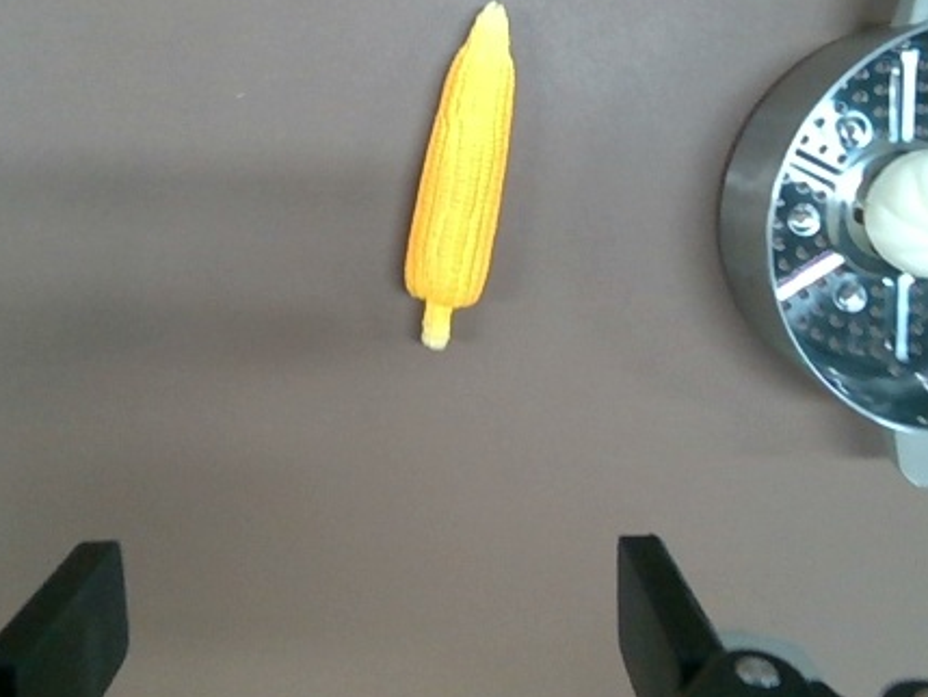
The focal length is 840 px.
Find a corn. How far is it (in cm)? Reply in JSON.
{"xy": [470, 143], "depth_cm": 48.3}
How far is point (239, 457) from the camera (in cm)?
55.7
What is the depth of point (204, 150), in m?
0.523
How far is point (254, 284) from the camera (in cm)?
53.8
